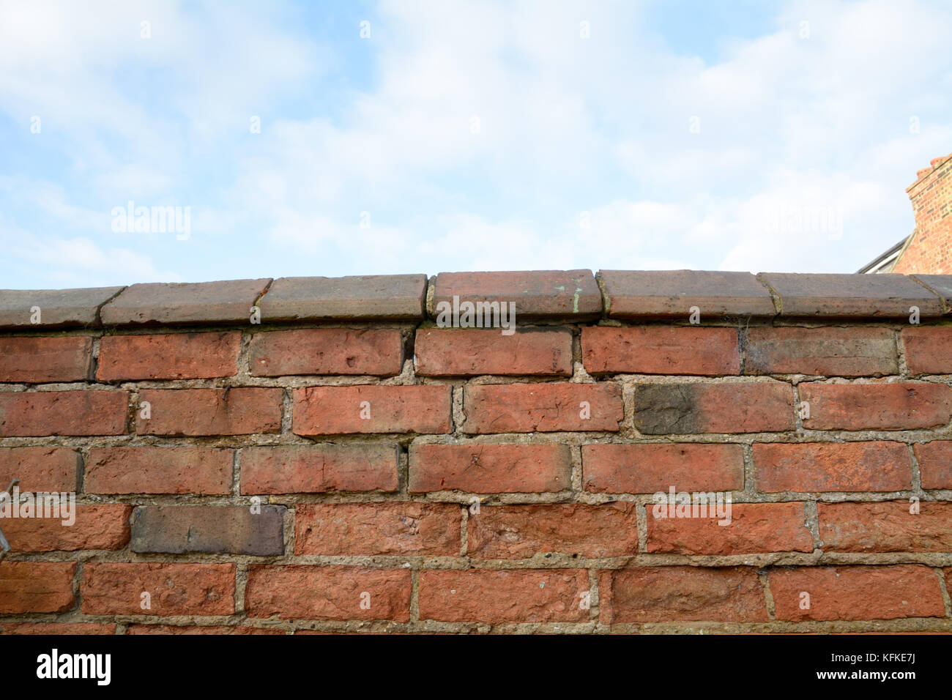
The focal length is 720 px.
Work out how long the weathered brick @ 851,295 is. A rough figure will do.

Maybe 9 inches.

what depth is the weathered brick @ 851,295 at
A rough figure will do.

It's 37 inches away.

